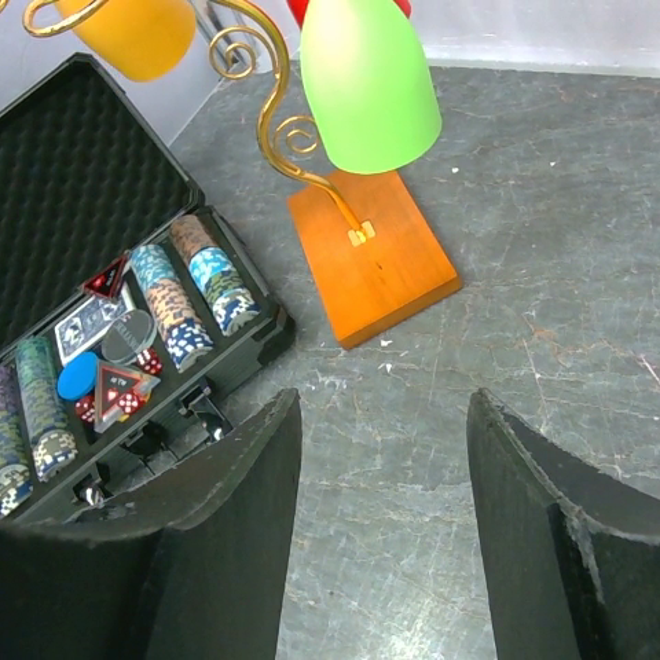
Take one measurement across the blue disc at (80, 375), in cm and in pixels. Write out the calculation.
Actual span ≈ 4.9 cm
Edge pixels: (60, 395), (97, 359)
Span in pixels = √((97 - 60)² + (395 - 359)²) = 52 px
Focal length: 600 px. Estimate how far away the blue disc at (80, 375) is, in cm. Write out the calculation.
Distance = focal length × actual span / span in pixels = 600 × 4.9 / 52 = 56.5 cm
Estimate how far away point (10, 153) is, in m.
0.641
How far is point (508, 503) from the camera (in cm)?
9.7
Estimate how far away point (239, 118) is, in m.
0.812
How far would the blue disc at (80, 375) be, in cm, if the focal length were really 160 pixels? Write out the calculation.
Distance = focal length × actual span / span in pixels = 160 × 4.9 / 52 = 15.1 cm
